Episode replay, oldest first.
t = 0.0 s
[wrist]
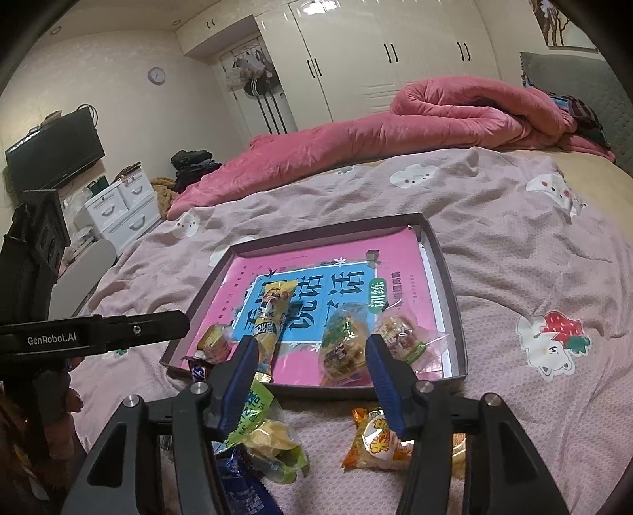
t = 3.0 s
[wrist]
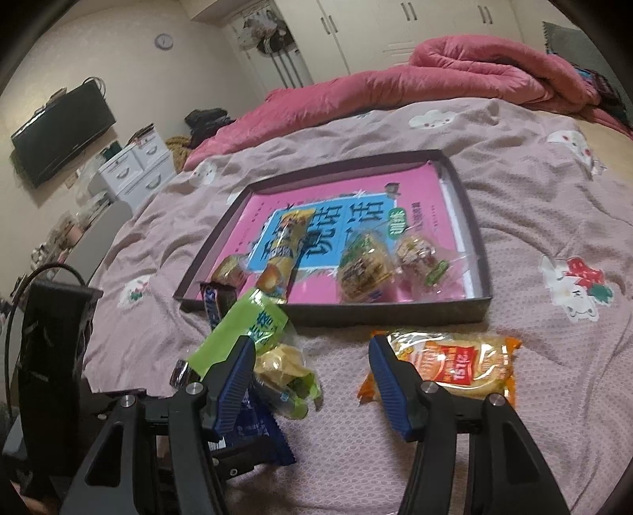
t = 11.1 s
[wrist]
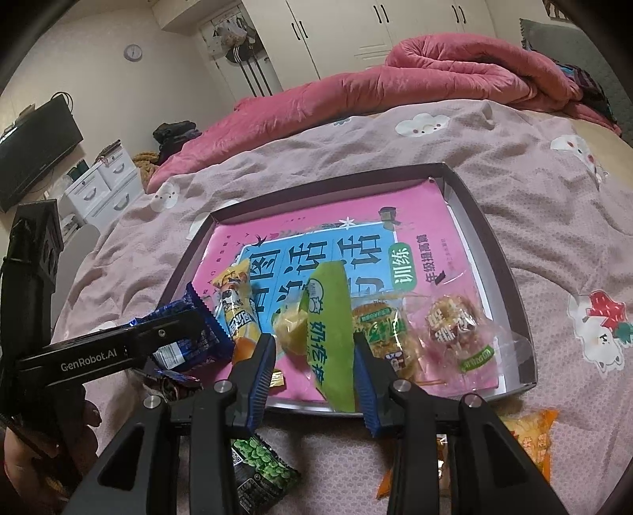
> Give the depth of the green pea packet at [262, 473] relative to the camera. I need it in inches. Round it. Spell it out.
four inches
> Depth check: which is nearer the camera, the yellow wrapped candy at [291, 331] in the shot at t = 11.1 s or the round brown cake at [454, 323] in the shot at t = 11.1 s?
the round brown cake
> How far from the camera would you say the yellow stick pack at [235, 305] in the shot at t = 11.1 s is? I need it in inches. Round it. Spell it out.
seven inches
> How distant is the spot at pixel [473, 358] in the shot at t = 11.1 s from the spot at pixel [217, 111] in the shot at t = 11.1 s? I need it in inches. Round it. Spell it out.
one hundred thirty-four inches
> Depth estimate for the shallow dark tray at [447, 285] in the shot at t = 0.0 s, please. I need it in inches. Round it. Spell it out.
eight inches
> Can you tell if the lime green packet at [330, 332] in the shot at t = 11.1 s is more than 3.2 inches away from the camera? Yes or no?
yes
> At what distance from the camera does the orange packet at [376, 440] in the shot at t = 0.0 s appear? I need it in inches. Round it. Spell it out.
five inches
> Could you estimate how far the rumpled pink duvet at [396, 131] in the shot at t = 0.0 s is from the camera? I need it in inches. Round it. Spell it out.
twenty-three inches
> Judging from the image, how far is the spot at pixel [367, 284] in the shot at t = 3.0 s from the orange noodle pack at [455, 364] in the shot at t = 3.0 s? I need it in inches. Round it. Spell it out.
three inches
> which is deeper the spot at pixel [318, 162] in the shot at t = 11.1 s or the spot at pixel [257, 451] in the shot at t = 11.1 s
the spot at pixel [318, 162] in the shot at t = 11.1 s
